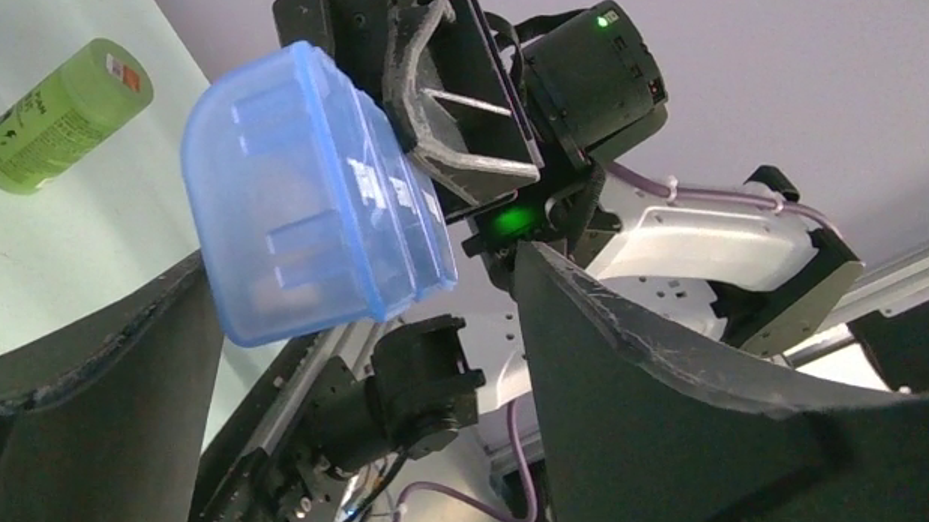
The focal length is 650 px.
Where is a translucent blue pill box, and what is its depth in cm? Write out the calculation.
Location: (320, 222)
Edge pixels: (273, 52), (345, 321)
Span in pixels = sqrt((345 - 273)^2 + (321 - 52)^2) = 278 px
Real span: about 4.2 cm
Depth = focal length * real span / span in pixels = 650 * 4.2 / 278 = 9.8 cm
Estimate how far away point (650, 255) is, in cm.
39.2
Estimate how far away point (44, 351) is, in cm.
8.6
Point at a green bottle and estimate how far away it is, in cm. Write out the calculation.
Location: (90, 96)
Edge pixels: (36, 88), (88, 152)
Span in pixels = sqrt((88 - 36)^2 + (152 - 88)^2) = 82 px
Real span: about 4.7 cm
Depth = focal length * real span / span in pixels = 650 * 4.7 / 82 = 37.3 cm
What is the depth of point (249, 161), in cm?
9.7
